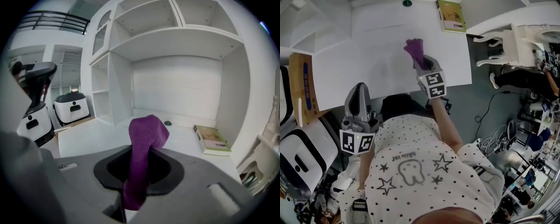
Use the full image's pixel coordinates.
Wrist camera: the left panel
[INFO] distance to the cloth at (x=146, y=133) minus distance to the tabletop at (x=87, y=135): -21.6 centimetres
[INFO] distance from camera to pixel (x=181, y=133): 34.9 centimetres
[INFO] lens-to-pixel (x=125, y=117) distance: 53.8 centimetres
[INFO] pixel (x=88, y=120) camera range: 72.5 centimetres
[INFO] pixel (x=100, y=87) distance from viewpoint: 53.8 centimetres
